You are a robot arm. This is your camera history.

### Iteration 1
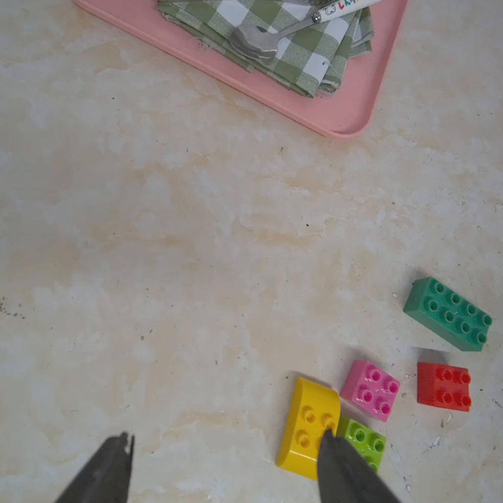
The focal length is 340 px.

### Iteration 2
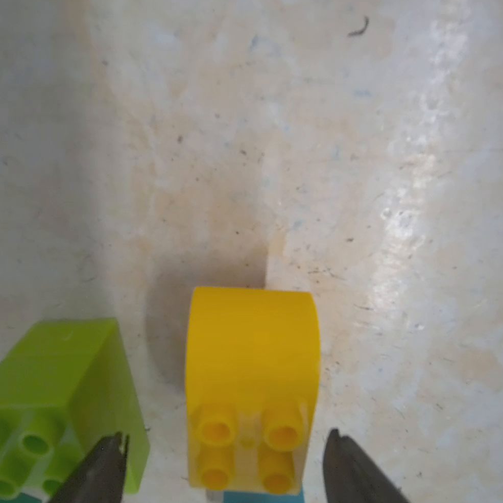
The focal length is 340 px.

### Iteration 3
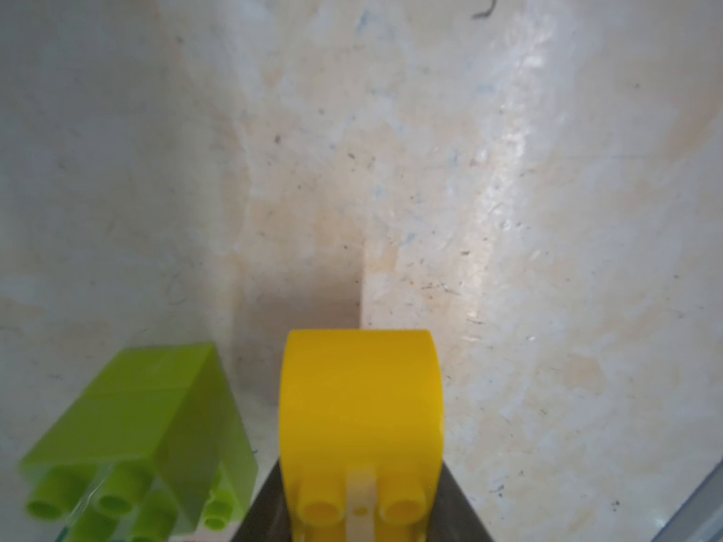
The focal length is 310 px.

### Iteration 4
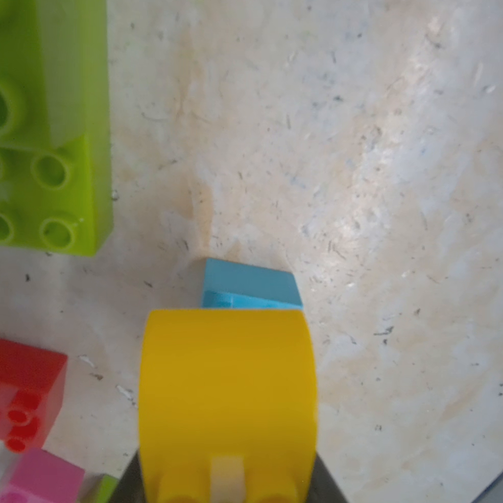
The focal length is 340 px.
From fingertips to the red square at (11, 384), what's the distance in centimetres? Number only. 7.9
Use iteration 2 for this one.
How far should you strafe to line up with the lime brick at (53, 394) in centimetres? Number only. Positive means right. -4.4
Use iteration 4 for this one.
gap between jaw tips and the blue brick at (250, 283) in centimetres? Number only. 4.5
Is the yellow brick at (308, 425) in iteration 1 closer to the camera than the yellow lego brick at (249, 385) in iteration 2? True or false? false
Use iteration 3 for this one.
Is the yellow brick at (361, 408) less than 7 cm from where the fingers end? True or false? true
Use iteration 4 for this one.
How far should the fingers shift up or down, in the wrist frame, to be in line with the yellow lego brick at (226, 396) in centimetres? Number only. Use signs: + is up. 3.7
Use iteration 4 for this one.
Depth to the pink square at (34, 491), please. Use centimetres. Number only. 15.5
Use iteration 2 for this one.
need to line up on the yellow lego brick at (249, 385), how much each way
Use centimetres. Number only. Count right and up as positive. (0.8, 2.6)
